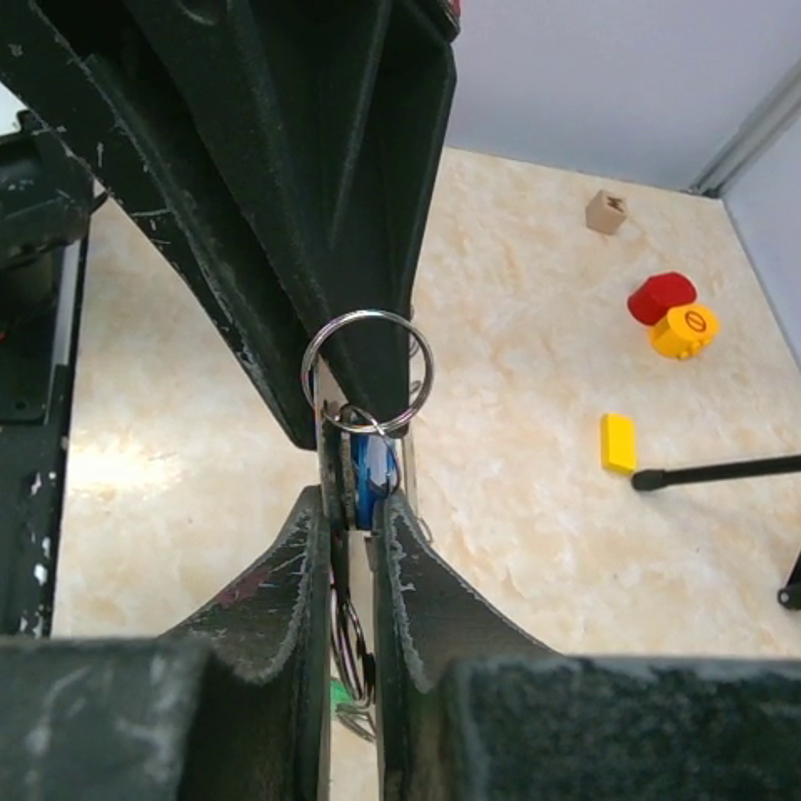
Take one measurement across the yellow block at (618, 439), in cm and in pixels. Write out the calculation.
Real span ≈ 5.2 cm
Endpoints: (618, 414), (618, 473)
Span in pixels = 473 − 414 = 59 px
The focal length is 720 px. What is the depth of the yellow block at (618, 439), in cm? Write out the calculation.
Distance = focal length × real span ÷ span in pixels = 720 × 5.2 ÷ 59 = 63.5 cm
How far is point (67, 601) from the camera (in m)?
0.421
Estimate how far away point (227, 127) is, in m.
0.108
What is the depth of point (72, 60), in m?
0.109
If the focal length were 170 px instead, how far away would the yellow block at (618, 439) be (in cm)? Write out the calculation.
Distance = focal length × real span ÷ span in pixels = 170 × 5.2 ÷ 59 = 15.0 cm
